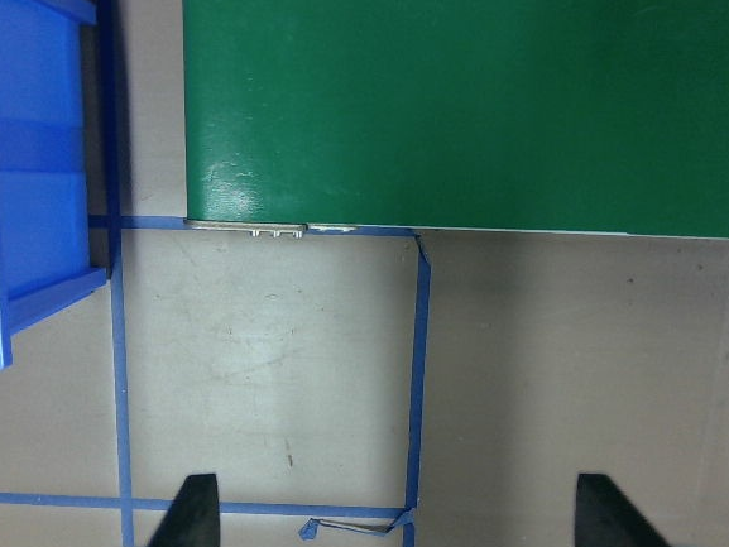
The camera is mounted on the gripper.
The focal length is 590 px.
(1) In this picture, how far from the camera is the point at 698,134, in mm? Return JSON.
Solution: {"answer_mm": 370}
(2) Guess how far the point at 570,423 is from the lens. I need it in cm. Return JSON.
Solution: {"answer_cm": 48.1}
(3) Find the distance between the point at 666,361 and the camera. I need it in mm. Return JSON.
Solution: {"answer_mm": 471}
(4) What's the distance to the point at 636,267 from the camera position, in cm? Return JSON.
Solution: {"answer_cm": 45.7}
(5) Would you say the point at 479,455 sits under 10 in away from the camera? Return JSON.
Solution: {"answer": false}
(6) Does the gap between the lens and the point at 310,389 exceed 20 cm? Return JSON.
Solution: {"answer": true}
